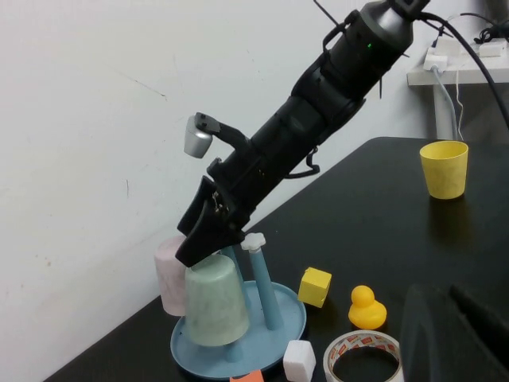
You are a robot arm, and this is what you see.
Which of the tape roll at (361, 338) or the yellow cup at (444, 158) would a right-to-left scan of the image pass over second?
Answer: the tape roll
If the pale mint-green cup at (216, 312) and the yellow cup at (444, 158) were lined up directly in front of the lens without changing how far each is from it, which would be at least partly hidden, the yellow cup at (444, 158) or the pale mint-green cup at (216, 312)?
Answer: the yellow cup
Which direction of camera yaw, right or left, would take the tape roll at (361, 338) farther from the middle of the image?
Answer: left
